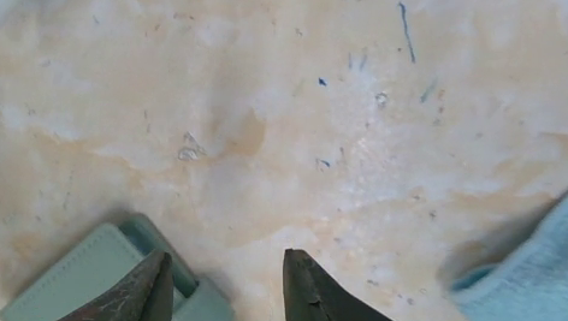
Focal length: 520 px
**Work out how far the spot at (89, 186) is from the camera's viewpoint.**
About 22.2 cm from the camera.

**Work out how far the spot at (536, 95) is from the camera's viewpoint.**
About 22.7 cm from the camera.

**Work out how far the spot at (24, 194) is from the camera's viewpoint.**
About 22.0 cm from the camera.

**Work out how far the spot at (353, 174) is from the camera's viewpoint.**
About 22.9 cm from the camera.

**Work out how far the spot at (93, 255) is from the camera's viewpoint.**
About 21.9 cm from the camera.

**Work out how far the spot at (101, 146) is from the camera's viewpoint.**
About 21.8 cm from the camera.

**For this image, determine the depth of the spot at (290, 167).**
Roughly 22.6 cm.

